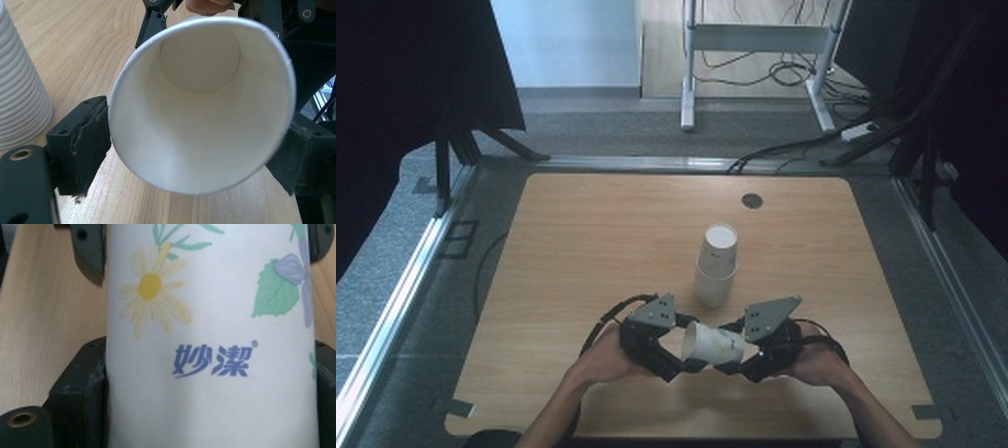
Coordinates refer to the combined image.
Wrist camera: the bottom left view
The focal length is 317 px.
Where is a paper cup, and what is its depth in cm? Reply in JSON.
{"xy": [208, 312], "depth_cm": 6.7}
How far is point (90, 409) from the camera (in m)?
0.071
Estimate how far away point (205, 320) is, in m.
0.067
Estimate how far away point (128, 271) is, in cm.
7.4
